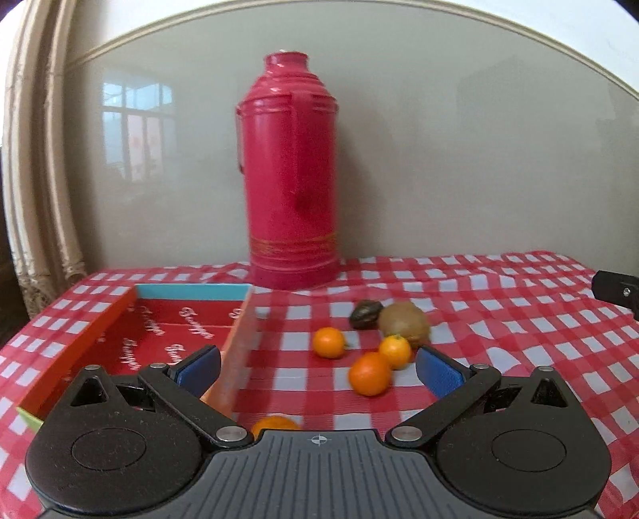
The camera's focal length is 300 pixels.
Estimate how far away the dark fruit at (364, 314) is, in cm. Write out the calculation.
Actual size ≈ 3.6 cm
Opposite edges: (359, 329), (371, 300)
Apparent size = √((371 − 359)² + (329 − 300)²) = 31 px
Distance = focal length × actual size / apparent size = 300 × 3.6 / 31 = 34.8 cm
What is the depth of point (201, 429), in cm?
6.1
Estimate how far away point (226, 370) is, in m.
0.218
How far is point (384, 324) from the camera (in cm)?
30.7
